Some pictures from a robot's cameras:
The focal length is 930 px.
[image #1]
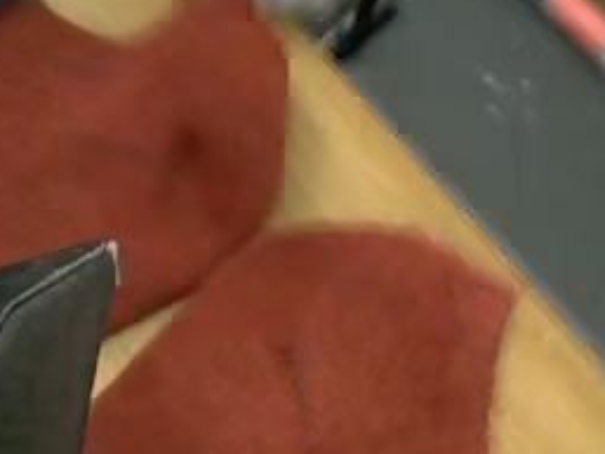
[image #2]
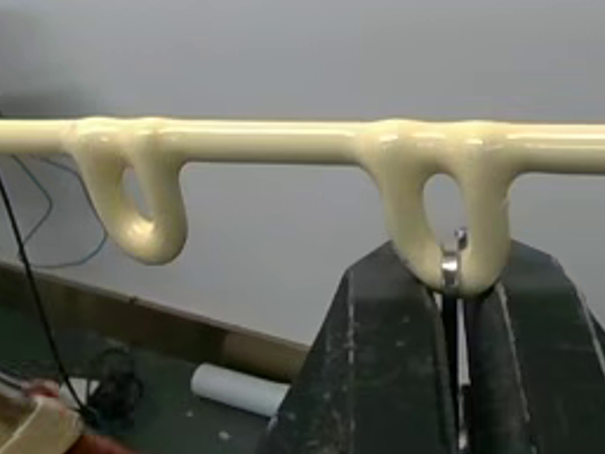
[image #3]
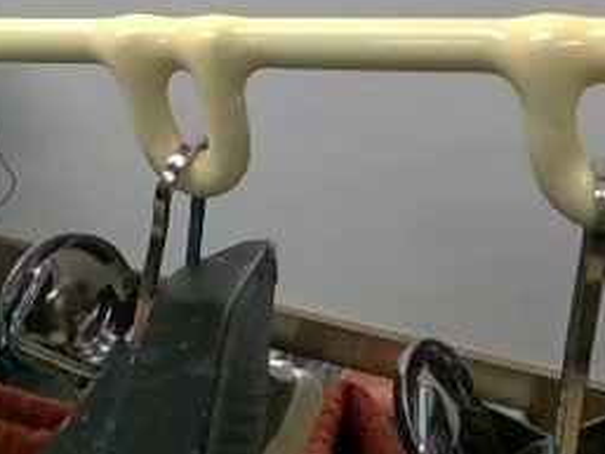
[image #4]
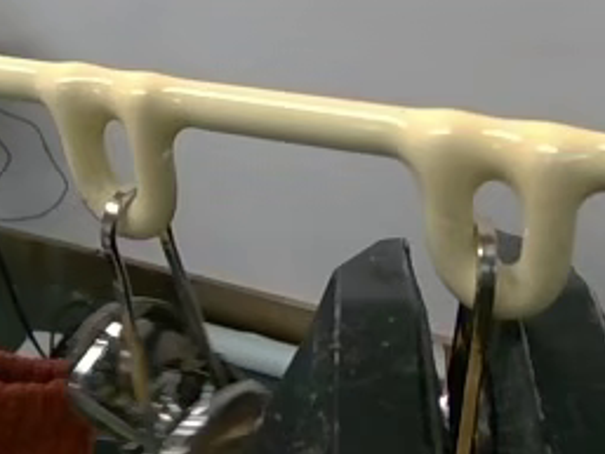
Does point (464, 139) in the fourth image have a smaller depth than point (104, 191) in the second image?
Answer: Yep
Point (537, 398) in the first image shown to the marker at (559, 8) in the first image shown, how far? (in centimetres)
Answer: Approximately 102.0 cm
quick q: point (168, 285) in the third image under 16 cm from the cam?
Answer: Yep
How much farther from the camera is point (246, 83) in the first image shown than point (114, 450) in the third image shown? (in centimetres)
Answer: 14.1 cm
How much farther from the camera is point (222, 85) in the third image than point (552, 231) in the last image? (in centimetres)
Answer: 2.7 cm
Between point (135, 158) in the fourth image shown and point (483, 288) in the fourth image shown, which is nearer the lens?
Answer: Point (483, 288) in the fourth image shown
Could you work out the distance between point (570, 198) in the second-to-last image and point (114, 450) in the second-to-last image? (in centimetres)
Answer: Approximately 5.6 cm
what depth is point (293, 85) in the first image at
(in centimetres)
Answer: Approximately 21.8 cm
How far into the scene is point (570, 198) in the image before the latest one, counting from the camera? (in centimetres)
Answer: Approximately 9.8 cm
